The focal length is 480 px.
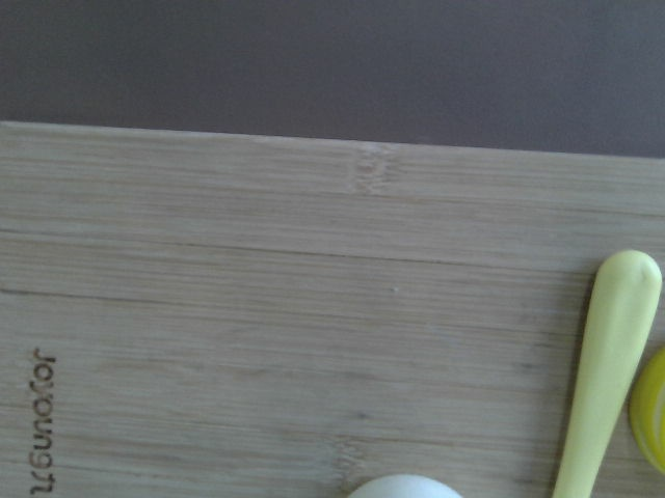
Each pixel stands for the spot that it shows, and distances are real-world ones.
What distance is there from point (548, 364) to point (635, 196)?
68 millimetres

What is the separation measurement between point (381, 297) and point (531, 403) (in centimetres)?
6.8

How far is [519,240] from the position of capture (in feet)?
0.570

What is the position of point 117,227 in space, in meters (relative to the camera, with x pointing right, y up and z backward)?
(-0.081, 0.007, -0.181)

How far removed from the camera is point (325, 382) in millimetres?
181

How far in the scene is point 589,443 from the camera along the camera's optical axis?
0.555 ft

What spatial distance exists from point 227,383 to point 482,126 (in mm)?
139

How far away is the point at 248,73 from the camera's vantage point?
0.187 m

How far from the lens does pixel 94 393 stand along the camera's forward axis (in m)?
0.186

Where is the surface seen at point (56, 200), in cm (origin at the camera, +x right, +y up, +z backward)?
(-10.5, 1.8, -18.1)

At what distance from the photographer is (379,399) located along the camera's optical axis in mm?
181

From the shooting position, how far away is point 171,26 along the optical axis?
187 millimetres

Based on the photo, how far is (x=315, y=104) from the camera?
187 mm

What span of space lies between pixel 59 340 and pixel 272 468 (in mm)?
96

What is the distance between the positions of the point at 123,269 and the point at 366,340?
0.096 m

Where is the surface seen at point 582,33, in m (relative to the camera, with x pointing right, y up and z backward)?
(0.094, 0.081, -0.180)

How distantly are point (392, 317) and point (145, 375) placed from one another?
0.097 metres

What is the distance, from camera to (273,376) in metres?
0.182
